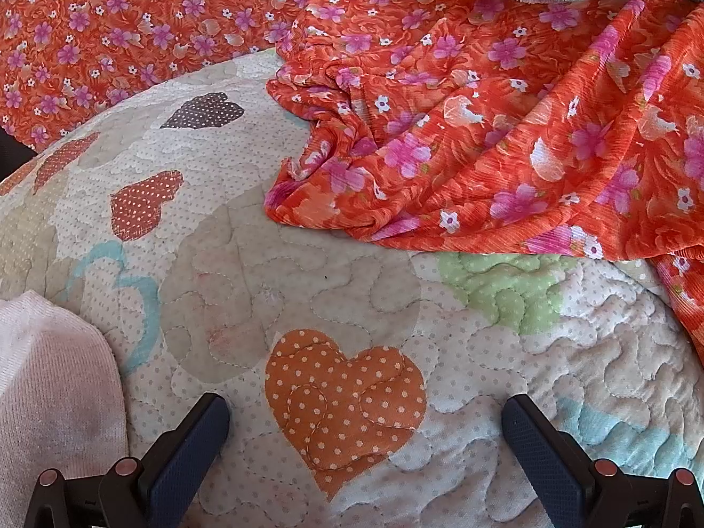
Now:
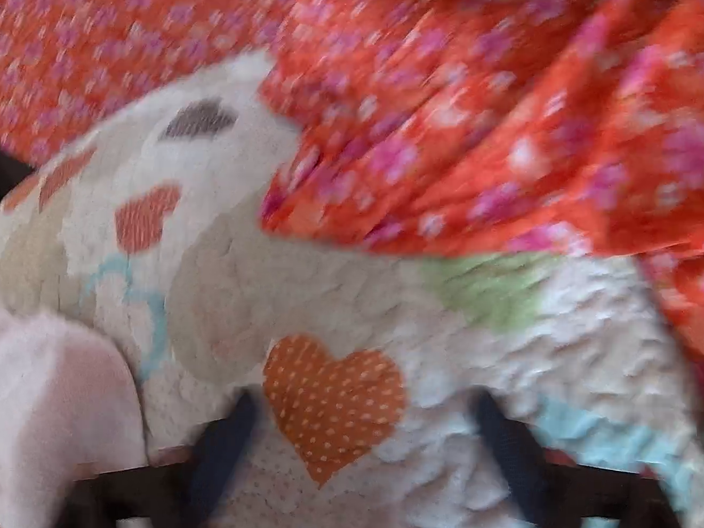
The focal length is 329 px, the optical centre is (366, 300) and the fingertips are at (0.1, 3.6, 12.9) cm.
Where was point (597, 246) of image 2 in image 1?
[612, 249]
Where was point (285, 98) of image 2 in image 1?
[294, 95]
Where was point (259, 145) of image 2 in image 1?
[266, 139]
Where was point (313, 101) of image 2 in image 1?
[324, 98]
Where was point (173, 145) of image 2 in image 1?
[176, 135]
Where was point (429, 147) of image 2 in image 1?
[444, 146]
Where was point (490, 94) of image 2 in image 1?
[505, 98]
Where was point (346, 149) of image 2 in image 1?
[358, 144]
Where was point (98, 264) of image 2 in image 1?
[90, 249]
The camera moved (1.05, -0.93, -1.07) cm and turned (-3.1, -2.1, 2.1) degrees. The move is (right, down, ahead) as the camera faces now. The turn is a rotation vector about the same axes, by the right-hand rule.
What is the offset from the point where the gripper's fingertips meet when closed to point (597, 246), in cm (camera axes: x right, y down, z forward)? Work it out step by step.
Match in image 1: (612, 249)
Lens distortion: too large to triangulate
Estimated depth ≈ 13.6 cm
Right of the camera ≈ 11.8 cm
Down from the camera ≈ -2.8 cm
Offset = (right, down, depth) - fingertips = (11.8, -2.8, 13.6) - (0.1, 3.6, 12.9) = (11.7, -6.4, 0.7) cm
Between the fingers? no
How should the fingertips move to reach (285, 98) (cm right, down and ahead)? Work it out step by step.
Match in image 1: (294, 95)
Lens distortion: noticeable, but triangulation still works here
Corrected for the turn = (294, 95) rotated by (3.1, 2.1, -2.1) degrees = (296, 74)
Parallax in y = 74 - 98 = -24 px
Pixels from centre = 74 - 300 = -226 px
Depth = (focal length × move down - pixels from centre × move ahead) / parallax = (329 × (-0.93) - (-226) × (-1.07)) / (-24) = (-305.97 - 241.82) / (-24) = -547.79 / (-24) = 22.8 cm
Right of the camera ≈ -6.7 cm
Down from the camera ≈ -16.7 cm
Offset = (right, down, depth) - fingertips = (-6.7, -16.7, 22.8) - (0.1, 3.6, 12.9) = (-6.8, -20.3, 9.9) cm
Between the fingers? no
